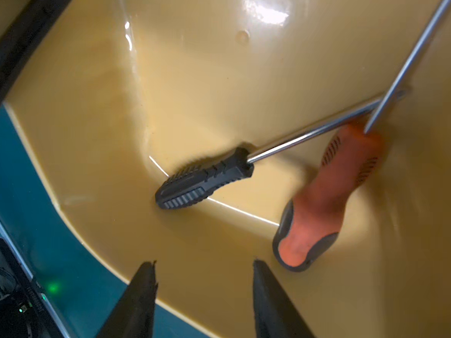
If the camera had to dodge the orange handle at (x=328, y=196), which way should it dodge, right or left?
Left.

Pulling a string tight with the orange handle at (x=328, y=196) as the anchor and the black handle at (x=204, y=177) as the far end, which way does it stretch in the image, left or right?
Left.

